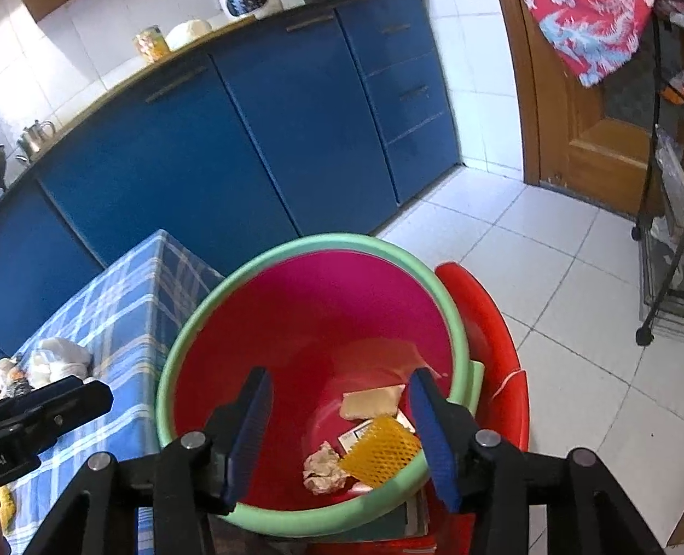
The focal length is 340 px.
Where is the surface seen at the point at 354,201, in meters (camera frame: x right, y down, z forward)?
(0.040, -0.238, 1.033)

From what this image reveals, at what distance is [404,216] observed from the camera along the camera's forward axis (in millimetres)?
1183

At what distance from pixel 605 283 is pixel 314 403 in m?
0.82

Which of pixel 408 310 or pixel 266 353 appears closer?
pixel 408 310

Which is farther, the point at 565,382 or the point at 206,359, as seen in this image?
the point at 565,382

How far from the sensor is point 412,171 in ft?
3.73

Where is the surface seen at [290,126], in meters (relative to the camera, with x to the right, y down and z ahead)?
(-0.133, -0.390, 0.796)

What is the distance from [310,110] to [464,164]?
775 millimetres

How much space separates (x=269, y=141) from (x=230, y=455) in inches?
32.36

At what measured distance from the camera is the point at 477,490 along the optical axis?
61 millimetres

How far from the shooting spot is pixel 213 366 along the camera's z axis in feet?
0.98

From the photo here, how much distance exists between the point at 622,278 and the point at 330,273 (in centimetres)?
87.7

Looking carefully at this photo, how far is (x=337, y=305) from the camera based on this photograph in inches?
13.90

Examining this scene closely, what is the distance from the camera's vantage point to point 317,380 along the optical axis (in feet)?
1.45

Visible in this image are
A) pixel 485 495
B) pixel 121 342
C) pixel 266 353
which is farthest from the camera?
pixel 266 353

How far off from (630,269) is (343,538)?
0.97 m

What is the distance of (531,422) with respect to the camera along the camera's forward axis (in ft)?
1.89

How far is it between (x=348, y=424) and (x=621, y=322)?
2.402 feet

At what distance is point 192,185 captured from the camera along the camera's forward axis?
70.5 centimetres

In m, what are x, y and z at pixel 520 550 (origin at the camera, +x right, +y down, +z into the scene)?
(0.033, 0.049, 0.039)

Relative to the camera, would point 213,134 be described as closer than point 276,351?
No

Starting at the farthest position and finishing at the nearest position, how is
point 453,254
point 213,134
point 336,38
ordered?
point 453,254 → point 336,38 → point 213,134

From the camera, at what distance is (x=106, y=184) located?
57.3 centimetres
